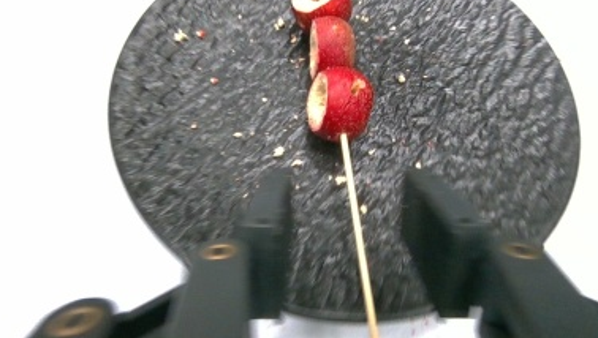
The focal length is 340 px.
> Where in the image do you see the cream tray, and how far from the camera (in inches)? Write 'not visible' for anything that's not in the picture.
not visible
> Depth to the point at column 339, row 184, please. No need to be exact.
The camera sees the point at column 339, row 184 at a depth of 6 inches.
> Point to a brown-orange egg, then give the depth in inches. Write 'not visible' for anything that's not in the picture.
not visible
